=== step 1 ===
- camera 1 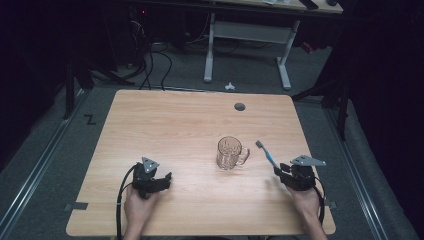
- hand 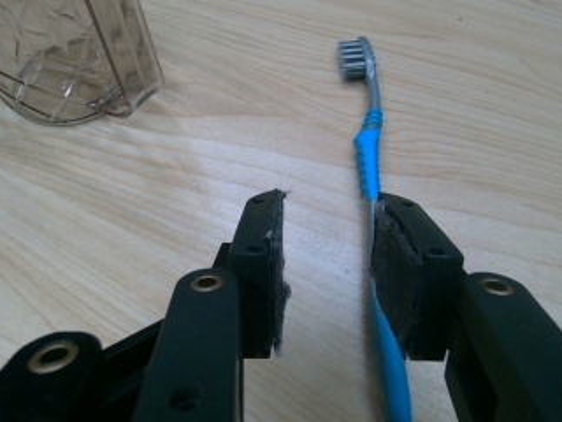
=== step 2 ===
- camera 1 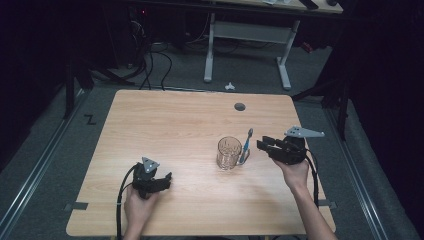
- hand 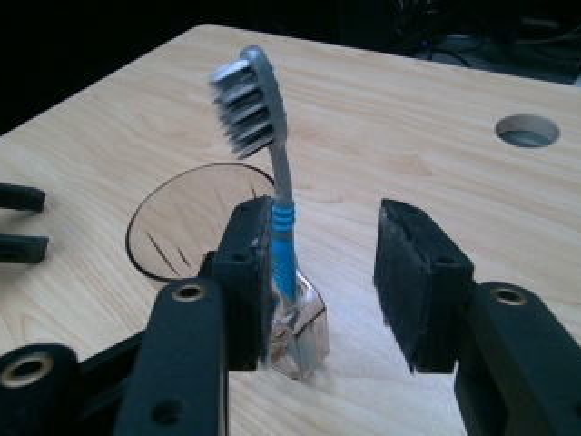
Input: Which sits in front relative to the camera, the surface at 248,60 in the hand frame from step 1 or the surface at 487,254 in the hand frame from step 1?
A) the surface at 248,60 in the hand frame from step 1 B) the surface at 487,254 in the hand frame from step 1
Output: B
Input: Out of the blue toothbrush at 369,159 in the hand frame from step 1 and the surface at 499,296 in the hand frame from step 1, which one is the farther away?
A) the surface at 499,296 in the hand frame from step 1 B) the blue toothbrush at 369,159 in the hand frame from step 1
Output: B
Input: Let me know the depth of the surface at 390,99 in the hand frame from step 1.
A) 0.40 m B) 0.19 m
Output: B
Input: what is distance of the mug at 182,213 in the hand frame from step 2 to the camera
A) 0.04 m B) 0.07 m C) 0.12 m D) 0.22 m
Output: D
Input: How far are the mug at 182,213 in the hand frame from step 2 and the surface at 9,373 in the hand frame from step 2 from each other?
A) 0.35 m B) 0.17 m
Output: B
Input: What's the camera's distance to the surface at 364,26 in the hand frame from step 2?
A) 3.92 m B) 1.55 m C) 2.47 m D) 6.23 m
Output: B
